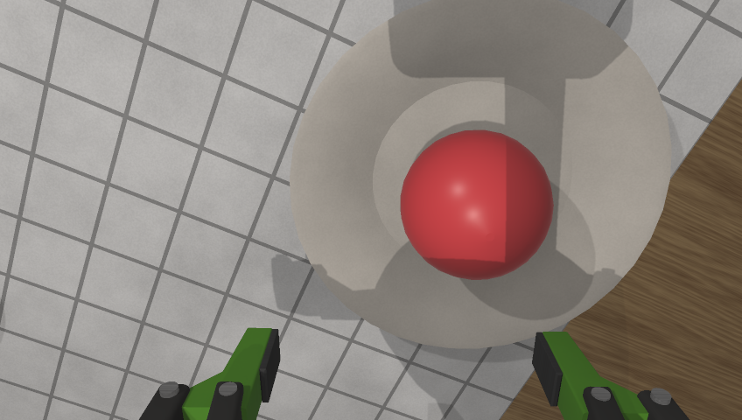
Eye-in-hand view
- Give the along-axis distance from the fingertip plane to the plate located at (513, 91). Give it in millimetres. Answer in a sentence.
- Depth-wise, along the approach, the plate located at (513, 91) lies in front of the fingers by 77 mm.
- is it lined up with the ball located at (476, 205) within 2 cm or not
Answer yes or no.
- No.
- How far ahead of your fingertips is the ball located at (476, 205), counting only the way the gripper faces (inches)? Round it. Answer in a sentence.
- Along the tool axis, the ball located at (476, 205) sits beyond the tool tip by 1 in.
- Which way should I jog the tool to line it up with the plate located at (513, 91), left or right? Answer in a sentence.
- To reach the plate located at (513, 91), the hand has to go right.
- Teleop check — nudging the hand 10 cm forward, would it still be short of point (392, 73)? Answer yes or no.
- No.
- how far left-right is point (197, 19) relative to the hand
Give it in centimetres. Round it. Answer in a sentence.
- With respect to the gripper tips, the lateral displacement of point (197, 19) is 8 cm left.
